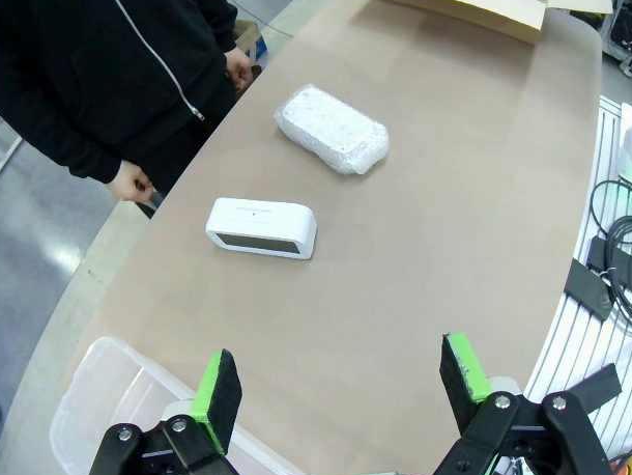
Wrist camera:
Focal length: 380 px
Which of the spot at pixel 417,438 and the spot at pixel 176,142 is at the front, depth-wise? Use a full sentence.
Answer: Of the spot at pixel 417,438 and the spot at pixel 176,142, the one in front from the camera's view is the spot at pixel 417,438.
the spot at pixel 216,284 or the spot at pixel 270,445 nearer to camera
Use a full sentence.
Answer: Between the spot at pixel 216,284 and the spot at pixel 270,445, the one closer to the camera is the spot at pixel 270,445.
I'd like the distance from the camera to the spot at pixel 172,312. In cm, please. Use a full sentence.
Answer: From the viewpoint of this photo, the spot at pixel 172,312 is 50.4 cm away.
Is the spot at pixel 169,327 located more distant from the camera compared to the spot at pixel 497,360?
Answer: yes
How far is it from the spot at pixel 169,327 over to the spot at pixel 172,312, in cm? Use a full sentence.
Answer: In the real scene, the spot at pixel 169,327 and the spot at pixel 172,312 are separated by 2.2 cm, point to point.
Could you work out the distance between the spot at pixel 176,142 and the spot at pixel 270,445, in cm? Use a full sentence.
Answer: In the real scene, the spot at pixel 176,142 and the spot at pixel 270,445 are separated by 58.2 cm, point to point.
